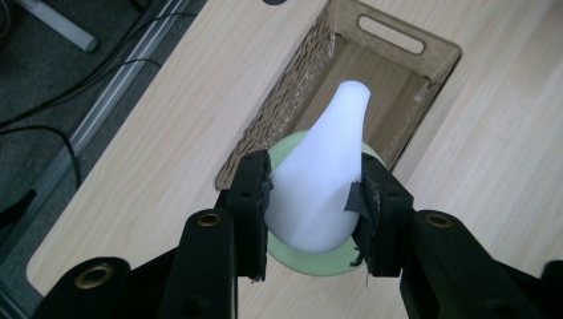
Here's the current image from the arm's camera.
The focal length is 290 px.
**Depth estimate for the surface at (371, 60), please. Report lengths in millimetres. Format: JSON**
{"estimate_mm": 382}

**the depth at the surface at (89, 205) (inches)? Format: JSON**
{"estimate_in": 16.3}

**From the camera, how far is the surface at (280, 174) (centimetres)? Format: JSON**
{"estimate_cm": 10.6}

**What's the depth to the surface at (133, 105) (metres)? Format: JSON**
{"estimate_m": 1.102}

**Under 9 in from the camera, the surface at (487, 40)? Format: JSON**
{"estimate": false}

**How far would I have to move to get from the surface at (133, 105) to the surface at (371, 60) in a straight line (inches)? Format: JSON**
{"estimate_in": 39.3}

